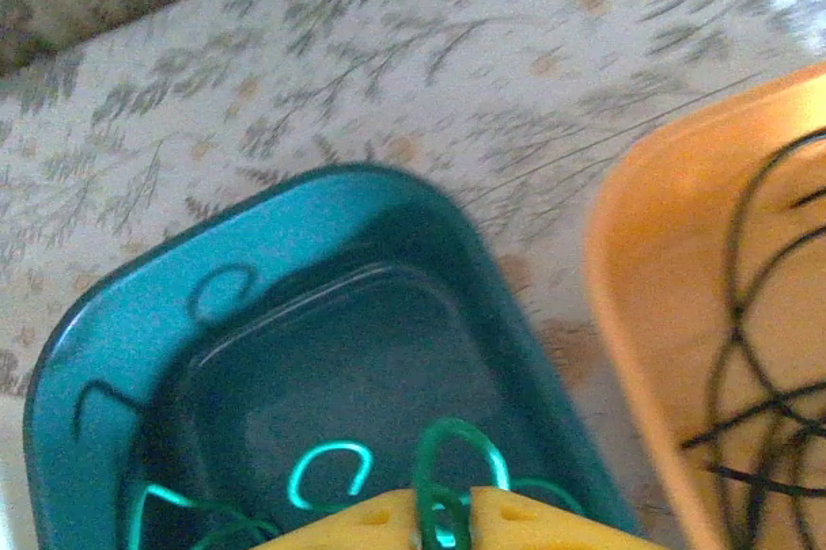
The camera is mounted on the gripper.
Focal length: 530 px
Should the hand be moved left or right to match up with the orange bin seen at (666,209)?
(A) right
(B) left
A
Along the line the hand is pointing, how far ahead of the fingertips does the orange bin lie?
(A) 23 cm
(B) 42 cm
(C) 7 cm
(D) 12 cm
D
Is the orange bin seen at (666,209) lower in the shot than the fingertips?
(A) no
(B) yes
A
